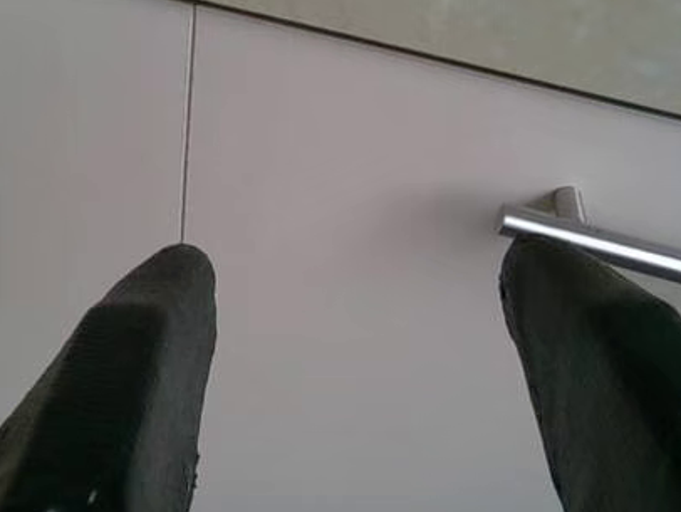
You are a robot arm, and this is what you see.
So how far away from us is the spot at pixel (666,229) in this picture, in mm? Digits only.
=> 251
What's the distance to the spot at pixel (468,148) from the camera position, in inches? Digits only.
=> 9.7
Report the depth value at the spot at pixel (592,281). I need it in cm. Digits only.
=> 8.5
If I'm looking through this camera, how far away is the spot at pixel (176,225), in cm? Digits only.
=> 29.8
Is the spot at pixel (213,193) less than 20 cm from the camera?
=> nope
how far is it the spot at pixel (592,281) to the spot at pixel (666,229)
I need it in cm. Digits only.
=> 18.8
